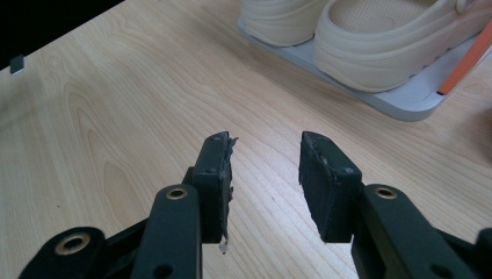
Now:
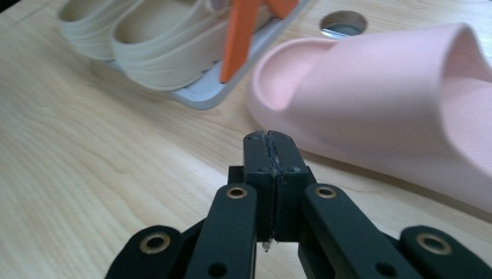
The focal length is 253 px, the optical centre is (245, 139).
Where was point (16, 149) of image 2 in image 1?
[180, 124]
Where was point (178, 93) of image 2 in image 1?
[379, 97]
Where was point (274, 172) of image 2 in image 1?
on the gripper
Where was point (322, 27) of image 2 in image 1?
out of view
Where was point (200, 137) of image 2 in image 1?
[408, 154]
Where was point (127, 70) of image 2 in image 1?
[334, 61]
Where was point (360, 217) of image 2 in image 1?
on the gripper
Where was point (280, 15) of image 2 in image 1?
out of view
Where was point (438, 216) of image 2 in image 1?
out of view
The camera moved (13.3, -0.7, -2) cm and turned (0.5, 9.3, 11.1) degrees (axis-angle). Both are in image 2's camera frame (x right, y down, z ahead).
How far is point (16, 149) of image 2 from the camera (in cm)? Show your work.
Match in image 1: (180, 124)
Lens distortion: small
Corrected for the turn = (180, 124) rotated by (-0.5, -9.3, -11.1) degrees = (133, 143)
Parallax in x = 133 - 16 = 117 px
Pixels from centre = 133 - 245 = -112 px
Depth = (focal length · move right - pixels from centre · move ahead) / parallax = (253 · 13.3 - (-112) · (-2)) / 117 = (3364.9 - 224) / 117 = 3140.9 / 117 = 26.8 cm
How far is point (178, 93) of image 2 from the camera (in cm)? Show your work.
Match in image 1: (379, 97)
Lens distortion: small
Corrected for the turn = (379, 97) rotated by (-0.5, -9.3, -11.1) degrees = (321, 82)
Parallax in x = 321 - 178 = 143 px
Pixels from centre = 321 - 245 = 76 px
Depth = (focal length · move right - pixels from centre · move ahead) / parallax = (253 · 13.3 - 76 · (-2)) / 143 = (3364.9 - (-152)) / 143 = 3516.9 / 143 = 24.6 cm
